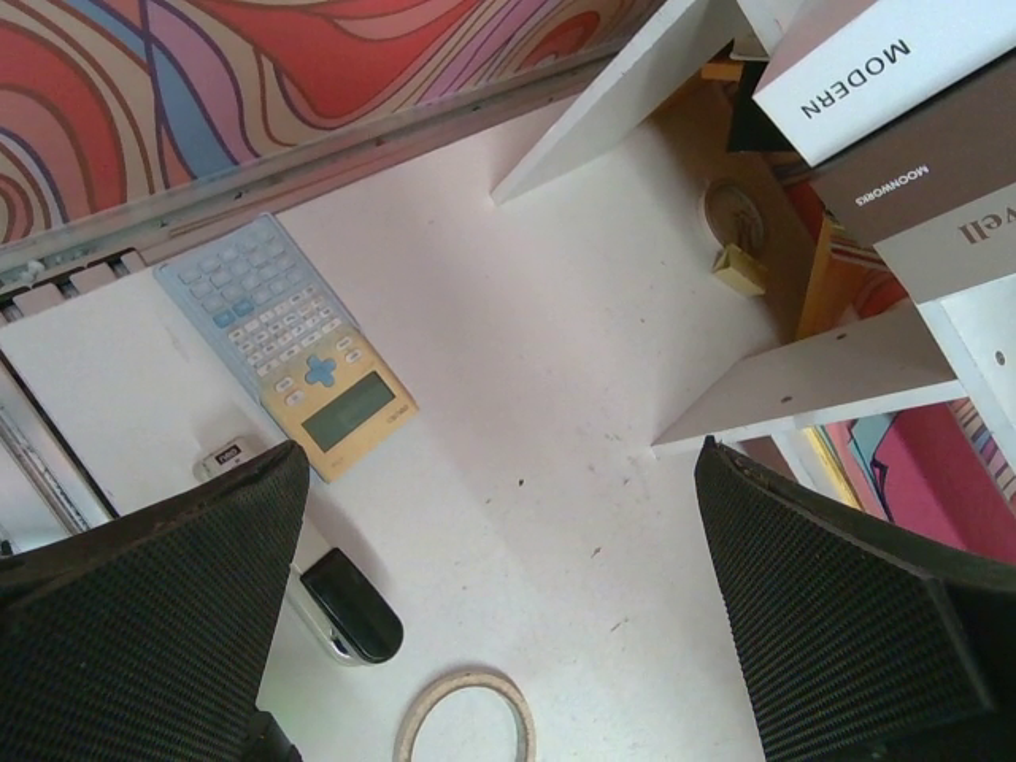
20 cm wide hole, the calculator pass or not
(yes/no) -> Yes
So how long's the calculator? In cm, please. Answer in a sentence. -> Tip to tip, the calculator measures about 16.0 cm.
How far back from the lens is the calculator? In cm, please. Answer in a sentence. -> Measured from the camera, the calculator is 37.9 cm away.
